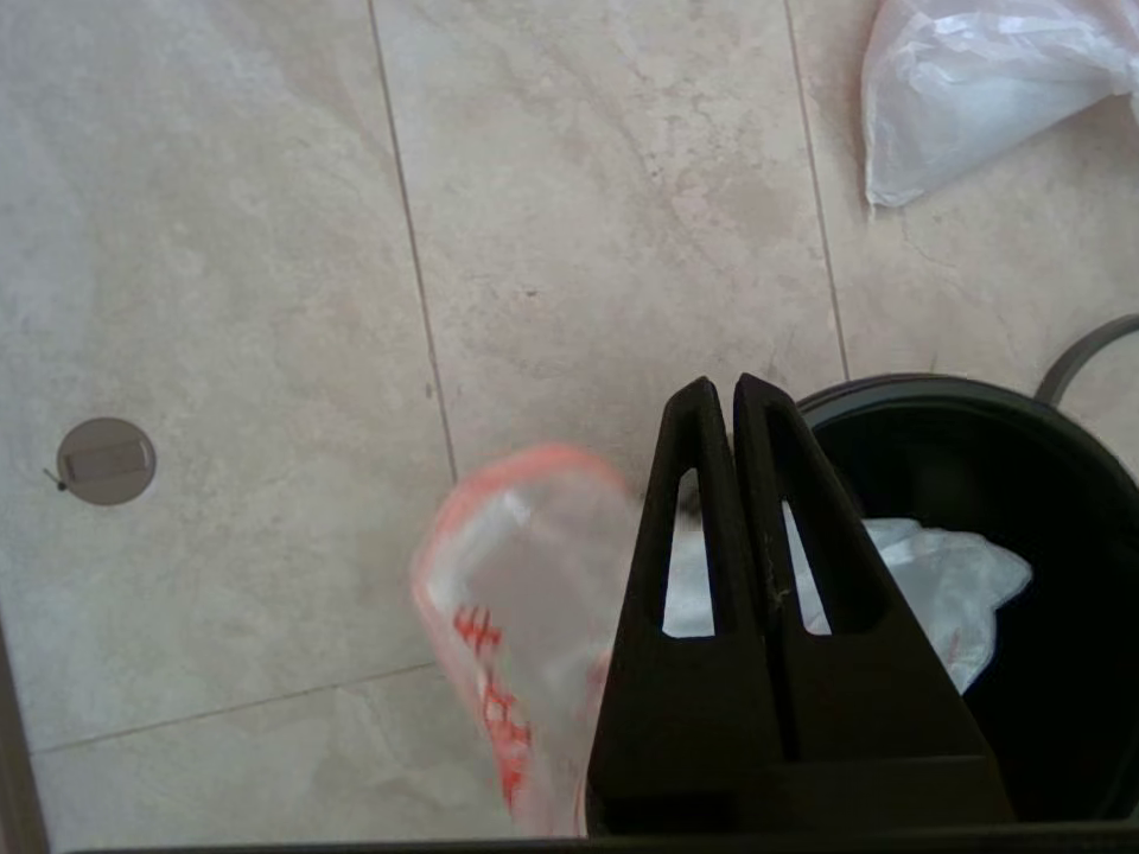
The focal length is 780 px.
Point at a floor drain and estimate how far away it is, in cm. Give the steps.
Pixel: (106, 460)
Endpoints: (104, 506), (108, 418)
Span in pixels = sqrt((108 - 104)^2 + (506 - 418)^2) = 88 px
True span ≈ 6.0 cm
Distance = focal length * true span / span in pixels = 780 * 6.0 / 88 = 53.2 cm
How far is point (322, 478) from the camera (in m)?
0.550
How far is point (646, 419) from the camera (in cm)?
59.2
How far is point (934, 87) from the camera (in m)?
0.534
